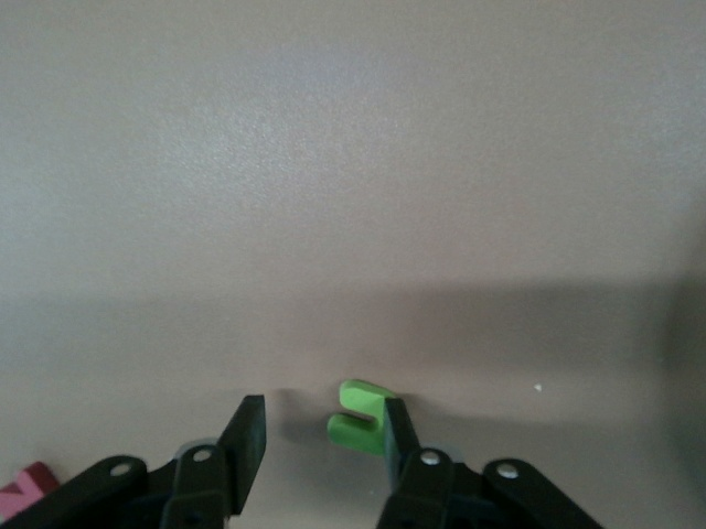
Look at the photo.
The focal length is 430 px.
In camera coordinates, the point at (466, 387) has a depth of 16 centimeters.
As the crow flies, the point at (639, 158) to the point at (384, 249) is 9 centimeters.
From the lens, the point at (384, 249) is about 16 centimeters away.
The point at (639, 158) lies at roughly 14 centimeters from the camera.
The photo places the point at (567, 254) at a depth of 15 centimeters.
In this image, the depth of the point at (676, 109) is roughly 14 centimeters.
